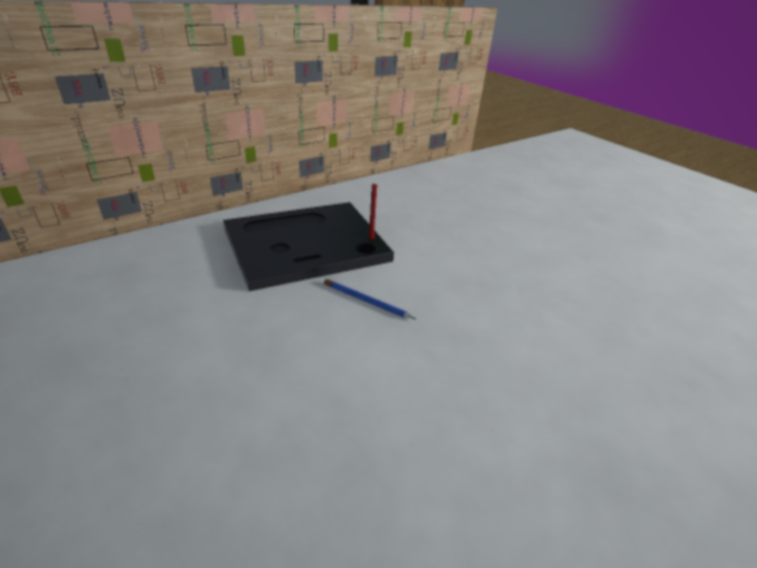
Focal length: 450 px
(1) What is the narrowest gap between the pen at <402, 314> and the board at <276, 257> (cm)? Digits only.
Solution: 1.2
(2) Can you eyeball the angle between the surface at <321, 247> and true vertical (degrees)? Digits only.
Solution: 90
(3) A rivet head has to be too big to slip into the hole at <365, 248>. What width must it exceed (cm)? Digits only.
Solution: 2.2
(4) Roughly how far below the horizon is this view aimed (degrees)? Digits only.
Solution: 36
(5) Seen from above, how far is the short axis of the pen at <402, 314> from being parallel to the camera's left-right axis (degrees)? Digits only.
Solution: 62
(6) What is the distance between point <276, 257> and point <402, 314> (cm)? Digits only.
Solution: 14.5
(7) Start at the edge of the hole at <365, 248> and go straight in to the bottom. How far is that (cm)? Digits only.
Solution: 1.0
